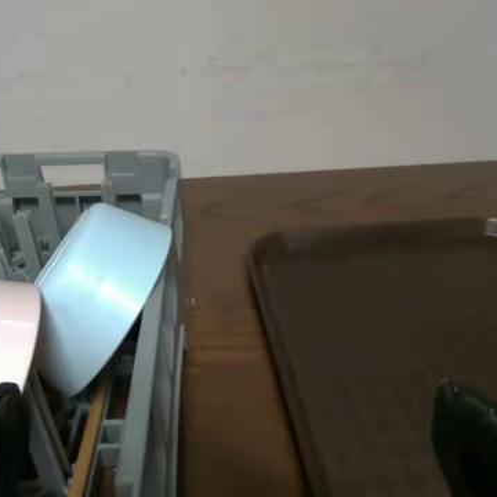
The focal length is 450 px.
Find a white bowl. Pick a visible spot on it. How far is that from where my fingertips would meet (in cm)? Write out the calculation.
Where the fingertips would meet: at (220, 407), depth ≈ 9.5 cm
White bowl: at (98, 278), depth ≈ 22.9 cm
Ahead = object depth - fingertip depth = 22.9 - 9.5 = 13.4 cm
Right of the fingertips ≈ -6.3 cm
Down from the fingertips ≈ -1.9 cm
Total distance = sqrt(ahead^2 + right^2 + down^2) = sqrt(13.4^2 + (-6.3)^2 + (-1.9)^2) = 14.9 cm
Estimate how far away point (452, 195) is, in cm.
55.3
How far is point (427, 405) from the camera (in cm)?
28.9
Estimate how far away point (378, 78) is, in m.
0.575
